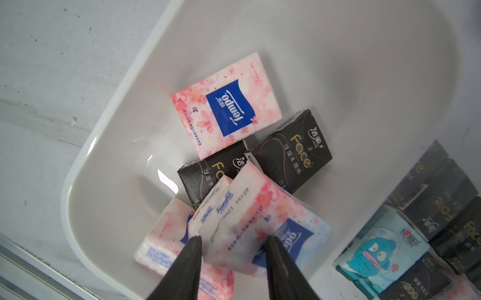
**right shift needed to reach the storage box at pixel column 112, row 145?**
No.

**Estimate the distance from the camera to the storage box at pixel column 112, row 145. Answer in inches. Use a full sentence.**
The storage box at pixel column 112, row 145 is at a depth of 4 inches.

